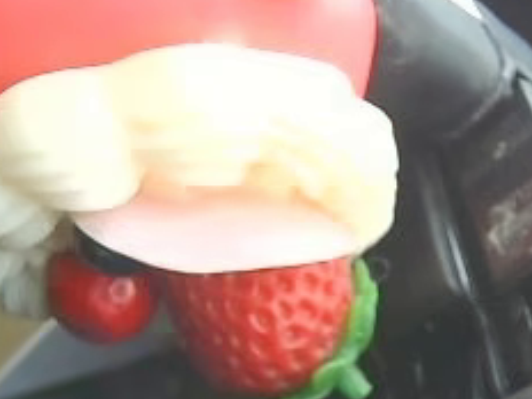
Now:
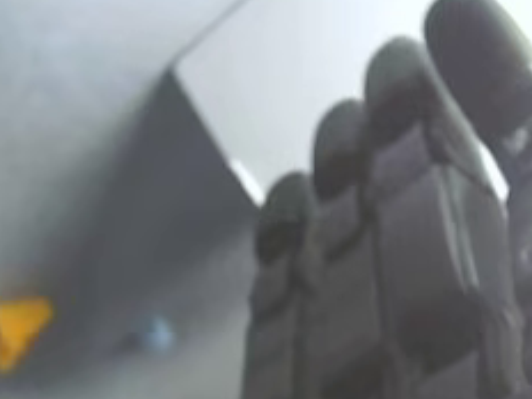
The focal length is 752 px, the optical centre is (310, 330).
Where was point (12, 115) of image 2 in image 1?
out of view
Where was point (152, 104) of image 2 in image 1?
out of view
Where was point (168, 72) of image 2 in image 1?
out of view
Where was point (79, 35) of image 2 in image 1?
out of view
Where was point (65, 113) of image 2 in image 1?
out of view
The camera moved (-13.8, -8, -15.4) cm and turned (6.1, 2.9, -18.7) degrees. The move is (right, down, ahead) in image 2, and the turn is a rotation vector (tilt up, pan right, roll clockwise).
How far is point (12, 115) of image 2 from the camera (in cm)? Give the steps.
Same point in image 1: out of view, so can't triangulate
Depth: about 27.1 cm
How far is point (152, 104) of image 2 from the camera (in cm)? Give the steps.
Same point in image 1: out of view, so can't triangulate
Depth: about 30.6 cm
